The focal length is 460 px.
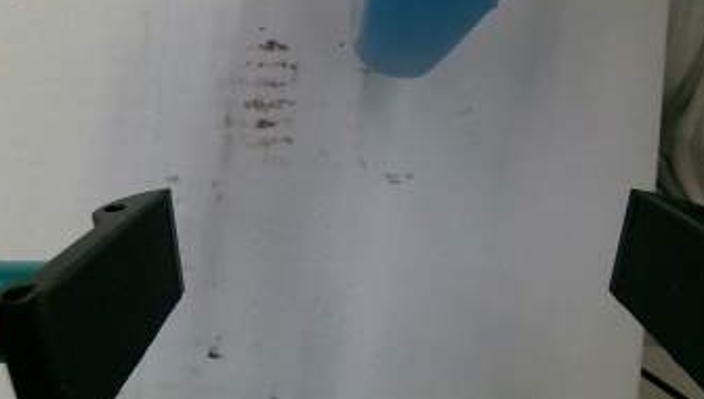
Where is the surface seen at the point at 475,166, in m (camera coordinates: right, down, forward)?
(0.074, -0.019, 0.271)

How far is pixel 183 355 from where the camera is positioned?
0.262 meters

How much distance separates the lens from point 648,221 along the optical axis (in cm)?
8.9

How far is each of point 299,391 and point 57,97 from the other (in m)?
0.218

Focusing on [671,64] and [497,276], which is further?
[671,64]

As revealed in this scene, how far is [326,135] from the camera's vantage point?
0.266m

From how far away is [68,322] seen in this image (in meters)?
0.062

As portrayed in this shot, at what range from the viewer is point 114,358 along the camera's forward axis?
0.074m

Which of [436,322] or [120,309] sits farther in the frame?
[436,322]

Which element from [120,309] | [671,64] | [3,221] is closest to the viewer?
[120,309]

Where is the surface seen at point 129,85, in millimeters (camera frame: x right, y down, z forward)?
(-127, -65, 259)

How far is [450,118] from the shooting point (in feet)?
0.887

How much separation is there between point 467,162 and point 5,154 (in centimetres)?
26.4

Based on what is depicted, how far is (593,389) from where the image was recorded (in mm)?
276

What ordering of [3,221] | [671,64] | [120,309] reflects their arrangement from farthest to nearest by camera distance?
[671,64]
[3,221]
[120,309]

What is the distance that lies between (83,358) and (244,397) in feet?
0.723

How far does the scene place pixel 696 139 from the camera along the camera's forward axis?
384 mm

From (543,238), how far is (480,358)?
0.266 ft

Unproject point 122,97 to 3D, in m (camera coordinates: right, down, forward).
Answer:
(-0.130, -0.058, 0.259)

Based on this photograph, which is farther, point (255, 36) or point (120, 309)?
point (255, 36)

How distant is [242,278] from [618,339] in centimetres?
23.0

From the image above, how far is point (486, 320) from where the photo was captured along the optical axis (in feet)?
0.893

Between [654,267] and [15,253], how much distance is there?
0.986 ft
